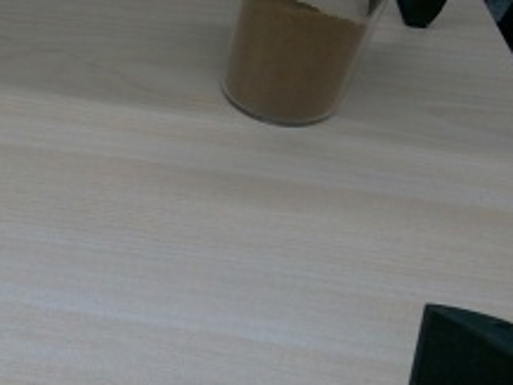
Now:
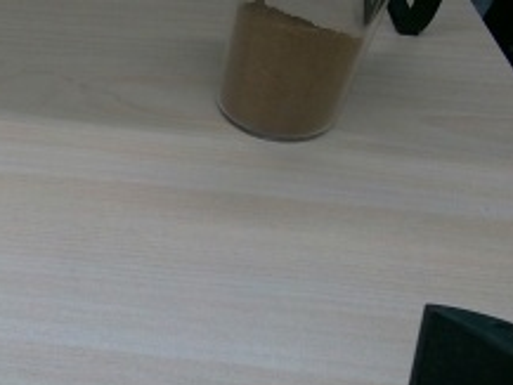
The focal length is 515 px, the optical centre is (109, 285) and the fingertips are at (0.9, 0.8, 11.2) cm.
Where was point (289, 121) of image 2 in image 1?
[291, 106]
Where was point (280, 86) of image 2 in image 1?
[282, 70]
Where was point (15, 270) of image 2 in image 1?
[15, 237]
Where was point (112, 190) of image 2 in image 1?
[113, 165]
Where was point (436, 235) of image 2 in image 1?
[429, 221]
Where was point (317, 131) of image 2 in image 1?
[318, 116]
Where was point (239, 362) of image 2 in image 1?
[229, 333]
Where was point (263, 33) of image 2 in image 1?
[267, 17]
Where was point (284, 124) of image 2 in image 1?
[286, 108]
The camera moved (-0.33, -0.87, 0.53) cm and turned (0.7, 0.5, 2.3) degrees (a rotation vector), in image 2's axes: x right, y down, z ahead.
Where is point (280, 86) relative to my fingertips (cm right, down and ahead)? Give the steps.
Match in image 1: (282, 70)
Lens distortion: small
Corrected for the turn = (282, 70) rotated by (-0.7, -0.5, -2.3) degrees = (268, 71)
Shift in y = 71 - 86 = -15 px
Pixels from centre = 71 - 285 = -214 px
Depth = (focal length * move down - pixels from centre * move ahead) / shift = (515 * (-0.87) - (-214) * 0.53) / (-15) = (-448.05 - (-113.42)) / (-15) = -334.63 / (-15) = 22.3 cm
Right of the camera = (x - centre x) * depth / focal length = (280 - 109) * 22.3 / 515 = 7.4 cm
Down from the camera = (y - centre y) * depth / focal length = (86 - 285) * 22.3 / 515 = -8.6 cm
From the fingertips = (right, down, depth) - fingertips = (7.4, -8.6, 22.3) - (0.9, 0.8, 11.2) = (6.5, -9.4, 11.1) cm
Between the fingers? no
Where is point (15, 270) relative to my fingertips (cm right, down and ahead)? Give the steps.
Match in image 1: (15, 237)
Lens distortion: small
Corrected for the turn = (15, 237) rotated by (-0.7, -0.5, -2.3) degrees = (9, 247)
Shift in y = 247 - 270 = -23 px
Pixels from centre = 247 - 285 = -38 px
Depth = (focal length * move down - pixels from centre * move ahead) / shift = (515 * (-0.87) - (-38) * 0.53) / (-23) = (-448.05 - (-20.14)) / (-23) = -427.91 / (-23) = 18.6 cm
Right of the camera = (x - centre x) * depth / focal length = (15 - 109) * 18.6 / 515 = -3.4 cm
Down from the camera = (y - centre y) * depth / focal length = (270 - 285) * 18.6 / 515 = -0.5 cm
From the fingertips = (right, down, depth) - fingertips = (-3.4, -0.5, 18.6) - (0.9, 0.8, 11.2) = (-4.3, -1.3, 7.4) cm
Between the fingers? no
